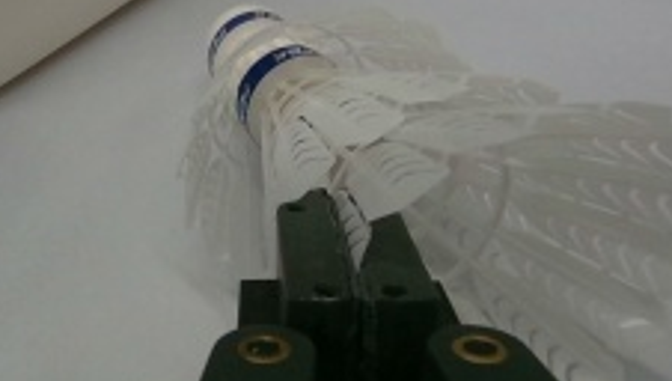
1. camera to the surface at column 298, row 105 distance pls
[centimeters] No need to be exact.
I'd estimate 13 cm.
2. camera to the shuttlecock at column 477, row 174 distance pls
[centimeters] No need to be exact.
I'd estimate 13 cm.
3. camera to the surface at column 405, row 37 distance pls
[centimeters] No need to be exact.
I'd estimate 19 cm.
4. camera to the surface at column 162, row 55 distance pls
[centimeters] No need to be exact.
I'd estimate 20 cm.
5. camera to the surface at column 652, row 343 distance pls
[centimeters] No need to be exact.
I'd estimate 11 cm.
6. camera to the surface at column 483, row 215 distance pls
[centimeters] No need to be exact.
I'd estimate 13 cm.
7. The surface at column 340, row 317 and the surface at column 628, row 37: which one is nearer to the camera?
The surface at column 340, row 317 is in front.
8. Please determine how far apart the surface at column 162, row 55 and the shuttlecock at column 477, row 174 are. [centimeters] No need to be exact.
Best guess: 12 cm.
